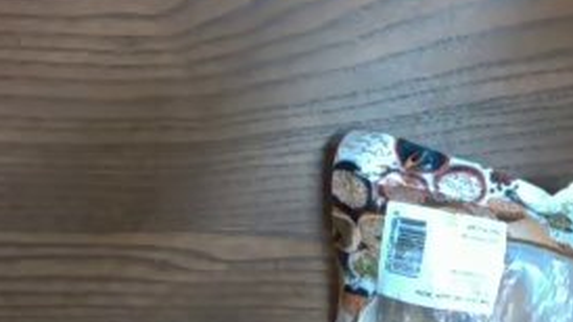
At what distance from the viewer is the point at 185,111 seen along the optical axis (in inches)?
12.27

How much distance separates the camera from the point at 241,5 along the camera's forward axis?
31.1 cm

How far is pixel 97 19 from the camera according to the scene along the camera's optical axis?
31.1 centimetres

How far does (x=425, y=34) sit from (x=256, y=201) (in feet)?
0.358

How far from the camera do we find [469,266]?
0.864 feet

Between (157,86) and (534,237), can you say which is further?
(157,86)

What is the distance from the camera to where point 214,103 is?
0.311 metres

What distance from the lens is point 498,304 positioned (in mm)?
264

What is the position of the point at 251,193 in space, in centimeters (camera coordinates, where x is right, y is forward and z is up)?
(-1.5, 31.2, -1.5)

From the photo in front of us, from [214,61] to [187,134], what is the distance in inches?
1.38

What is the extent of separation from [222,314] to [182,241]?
0.038 metres

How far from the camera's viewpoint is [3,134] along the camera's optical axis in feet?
1.025

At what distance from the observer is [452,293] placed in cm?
26.6

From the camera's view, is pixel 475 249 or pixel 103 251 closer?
pixel 475 249

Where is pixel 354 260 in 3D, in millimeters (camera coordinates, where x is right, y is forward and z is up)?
(28, 278, -41)

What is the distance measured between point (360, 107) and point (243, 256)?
8.6 centimetres

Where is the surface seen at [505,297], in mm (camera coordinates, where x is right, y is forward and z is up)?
(88, 263, -55)

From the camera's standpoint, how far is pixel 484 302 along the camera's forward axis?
0.868 ft

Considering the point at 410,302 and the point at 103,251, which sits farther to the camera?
the point at 103,251

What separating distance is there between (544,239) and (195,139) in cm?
15.7

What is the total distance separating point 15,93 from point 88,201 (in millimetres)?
57
